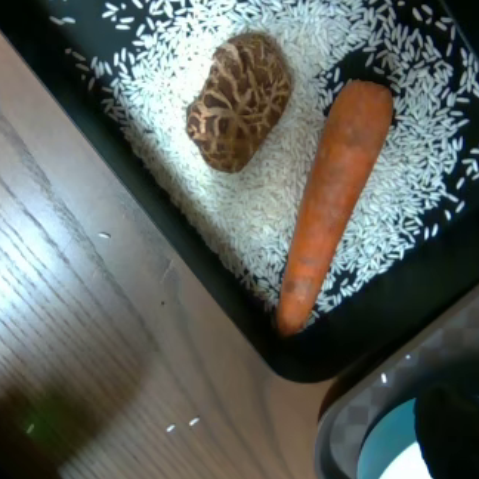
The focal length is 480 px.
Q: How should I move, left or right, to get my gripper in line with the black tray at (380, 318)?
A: Right
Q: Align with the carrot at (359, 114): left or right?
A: Right
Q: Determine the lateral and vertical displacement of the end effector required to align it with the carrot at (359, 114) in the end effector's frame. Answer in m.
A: Right 0.076 m, then up 0.028 m
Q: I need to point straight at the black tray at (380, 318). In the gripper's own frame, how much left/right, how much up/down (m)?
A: Right 0.099 m, then down 0.073 m
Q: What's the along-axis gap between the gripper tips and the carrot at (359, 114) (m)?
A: About 0.148 m
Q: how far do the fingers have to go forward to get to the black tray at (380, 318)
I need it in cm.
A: About 13.5 cm
